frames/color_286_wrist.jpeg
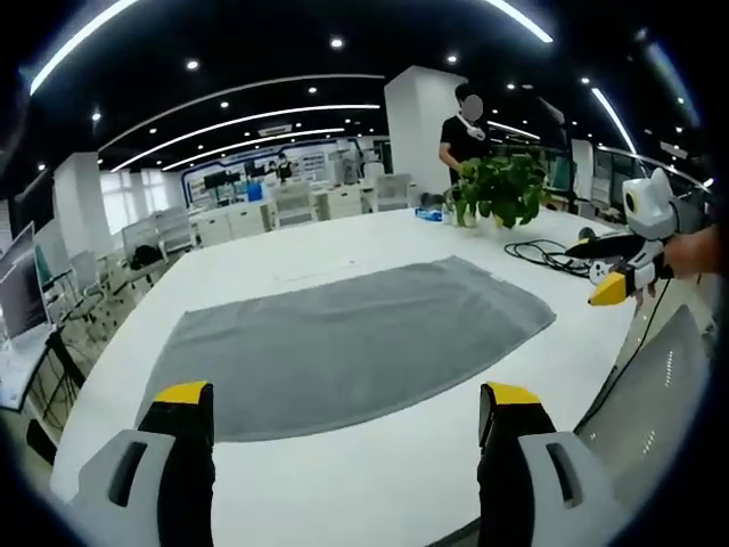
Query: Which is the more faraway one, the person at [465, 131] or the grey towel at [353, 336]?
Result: the person
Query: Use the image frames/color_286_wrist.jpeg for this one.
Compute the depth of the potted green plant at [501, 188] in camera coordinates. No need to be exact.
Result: ~62 centimeters
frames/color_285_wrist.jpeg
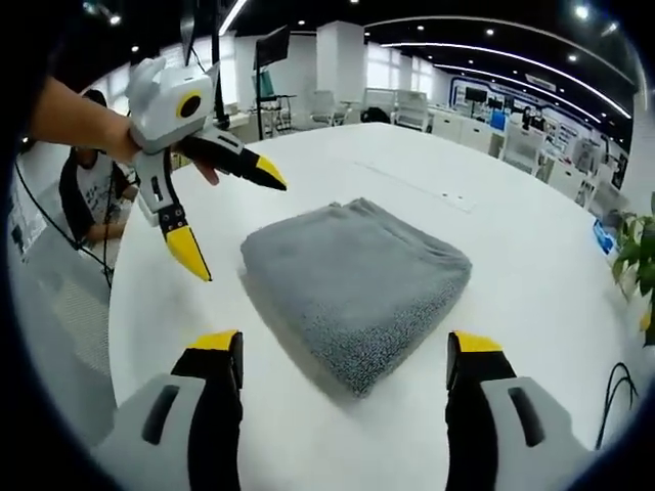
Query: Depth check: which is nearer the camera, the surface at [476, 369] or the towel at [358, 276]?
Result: the surface at [476, 369]
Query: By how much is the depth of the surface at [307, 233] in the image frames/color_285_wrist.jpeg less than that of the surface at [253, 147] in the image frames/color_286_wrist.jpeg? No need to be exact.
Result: 510 centimeters
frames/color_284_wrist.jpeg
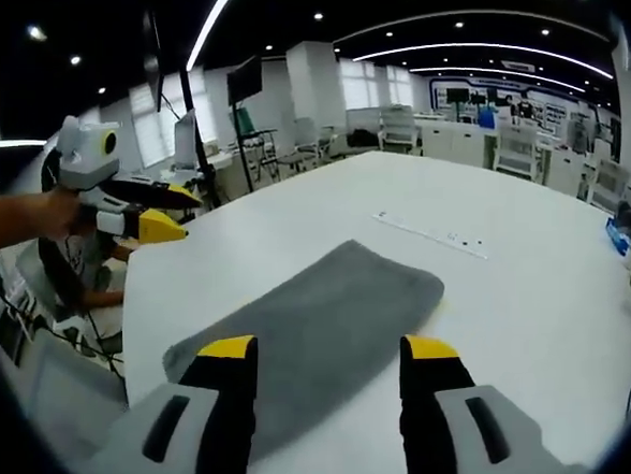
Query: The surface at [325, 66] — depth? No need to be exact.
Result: ~365 centimeters
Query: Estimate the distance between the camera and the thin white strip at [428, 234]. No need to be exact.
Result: ~40 centimeters
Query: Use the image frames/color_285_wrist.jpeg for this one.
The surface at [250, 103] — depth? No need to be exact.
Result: ~359 centimeters
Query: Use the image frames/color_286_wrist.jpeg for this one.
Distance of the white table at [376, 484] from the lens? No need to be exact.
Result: ~16 centimeters
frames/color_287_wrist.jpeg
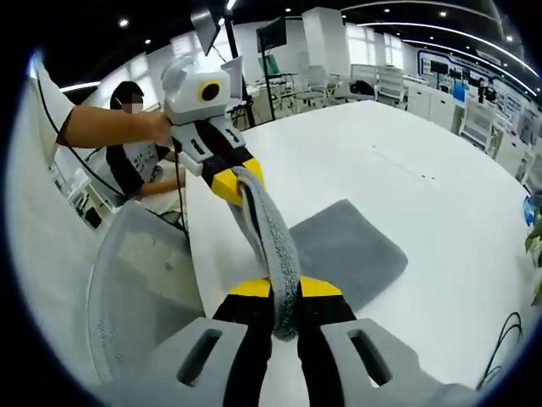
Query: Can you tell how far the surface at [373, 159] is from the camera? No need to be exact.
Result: ~47 centimeters
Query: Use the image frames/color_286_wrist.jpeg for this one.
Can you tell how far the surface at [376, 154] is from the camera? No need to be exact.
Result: ~566 centimeters
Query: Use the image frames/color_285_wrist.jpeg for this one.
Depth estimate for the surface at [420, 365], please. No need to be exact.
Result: ~15 centimeters
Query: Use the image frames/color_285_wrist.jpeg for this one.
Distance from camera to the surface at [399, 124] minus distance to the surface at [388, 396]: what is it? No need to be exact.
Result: ~238 centimeters
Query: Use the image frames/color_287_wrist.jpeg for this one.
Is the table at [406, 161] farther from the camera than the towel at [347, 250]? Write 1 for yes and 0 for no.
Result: 1
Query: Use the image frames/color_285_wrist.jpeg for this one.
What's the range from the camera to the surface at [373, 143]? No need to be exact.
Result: ~67 centimeters
